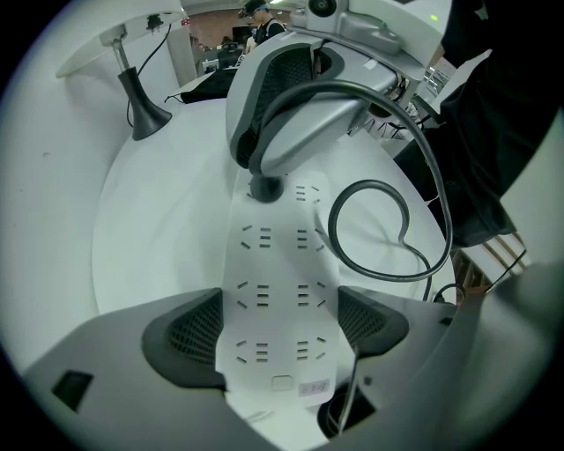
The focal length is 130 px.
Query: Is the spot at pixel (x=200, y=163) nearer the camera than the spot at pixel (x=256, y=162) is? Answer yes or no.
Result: no
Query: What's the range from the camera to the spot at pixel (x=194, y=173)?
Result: 149 mm
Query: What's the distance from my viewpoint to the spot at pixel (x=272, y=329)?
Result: 75 mm
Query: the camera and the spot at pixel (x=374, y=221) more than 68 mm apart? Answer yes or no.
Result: yes
